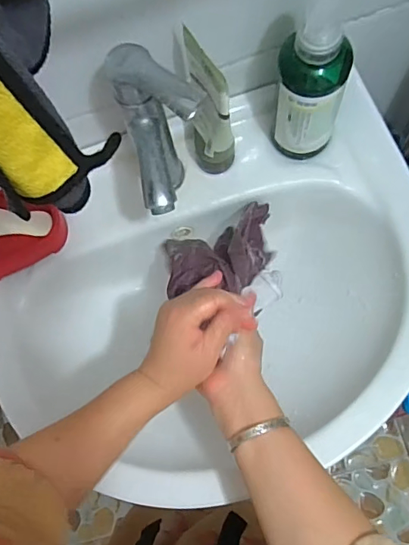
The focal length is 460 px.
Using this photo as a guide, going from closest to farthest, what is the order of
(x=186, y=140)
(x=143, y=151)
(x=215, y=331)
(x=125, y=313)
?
1. (x=215, y=331)
2. (x=143, y=151)
3. (x=186, y=140)
4. (x=125, y=313)

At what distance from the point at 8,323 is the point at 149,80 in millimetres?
341

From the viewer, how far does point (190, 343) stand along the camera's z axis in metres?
0.407

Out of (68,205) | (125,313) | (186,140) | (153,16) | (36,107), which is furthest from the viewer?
(125,313)

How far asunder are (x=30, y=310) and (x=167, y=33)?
357 millimetres

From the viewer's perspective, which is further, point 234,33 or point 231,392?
point 234,33

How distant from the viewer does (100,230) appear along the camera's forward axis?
64.4 cm

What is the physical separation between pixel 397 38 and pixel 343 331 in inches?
13.96

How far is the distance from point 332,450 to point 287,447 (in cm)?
13.5

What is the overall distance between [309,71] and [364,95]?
0.142 metres

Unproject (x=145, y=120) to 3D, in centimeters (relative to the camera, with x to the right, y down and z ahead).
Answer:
(-5.9, -14.3, 48.5)

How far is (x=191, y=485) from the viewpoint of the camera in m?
0.486

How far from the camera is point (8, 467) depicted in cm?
33.6

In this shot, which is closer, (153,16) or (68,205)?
(68,205)

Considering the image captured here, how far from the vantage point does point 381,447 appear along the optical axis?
1.257 meters

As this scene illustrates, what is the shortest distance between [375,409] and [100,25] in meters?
0.493

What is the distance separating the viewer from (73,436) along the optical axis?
1.237 feet

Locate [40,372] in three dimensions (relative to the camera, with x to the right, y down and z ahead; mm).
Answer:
(-214, 132, 584)

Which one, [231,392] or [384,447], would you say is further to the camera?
[384,447]

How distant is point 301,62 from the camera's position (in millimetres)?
490

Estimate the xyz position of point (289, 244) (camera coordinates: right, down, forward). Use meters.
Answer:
(0.122, -0.035, 0.685)

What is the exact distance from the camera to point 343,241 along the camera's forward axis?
0.625 m

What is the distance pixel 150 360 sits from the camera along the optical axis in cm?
42.3
